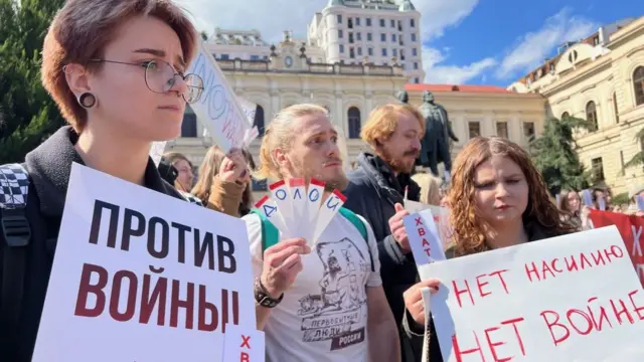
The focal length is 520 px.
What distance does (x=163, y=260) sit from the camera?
1.08m

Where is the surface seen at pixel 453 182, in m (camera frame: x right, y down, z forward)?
(0.52, 0.01, 2.06)

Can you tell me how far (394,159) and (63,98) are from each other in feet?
6.24

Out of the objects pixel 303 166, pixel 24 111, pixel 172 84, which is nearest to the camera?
pixel 172 84

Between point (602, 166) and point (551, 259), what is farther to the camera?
point (602, 166)

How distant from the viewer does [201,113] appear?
2357 mm

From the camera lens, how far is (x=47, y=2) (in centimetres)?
1219

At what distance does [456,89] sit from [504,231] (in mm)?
42728

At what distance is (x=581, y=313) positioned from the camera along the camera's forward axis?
162 centimetres

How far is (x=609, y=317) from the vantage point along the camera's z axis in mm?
1628

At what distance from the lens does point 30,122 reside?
34.1 feet

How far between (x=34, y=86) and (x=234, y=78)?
24.2m

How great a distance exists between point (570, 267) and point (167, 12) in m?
1.44

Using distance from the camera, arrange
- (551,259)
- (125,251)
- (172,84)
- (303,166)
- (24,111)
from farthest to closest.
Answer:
1. (24,111)
2. (303,166)
3. (551,259)
4. (172,84)
5. (125,251)

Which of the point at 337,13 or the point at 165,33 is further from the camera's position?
the point at 337,13

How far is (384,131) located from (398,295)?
3.28 feet

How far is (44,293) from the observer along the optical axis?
3.30ft

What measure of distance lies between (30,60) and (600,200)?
11033 mm

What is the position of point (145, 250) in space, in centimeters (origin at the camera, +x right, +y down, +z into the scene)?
(-36, 14, 106)

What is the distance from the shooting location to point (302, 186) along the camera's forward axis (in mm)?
1537

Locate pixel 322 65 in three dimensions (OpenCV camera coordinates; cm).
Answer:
(4, -815, 3691)

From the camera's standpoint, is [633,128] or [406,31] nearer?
[633,128]

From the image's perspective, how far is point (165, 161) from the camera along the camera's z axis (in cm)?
436
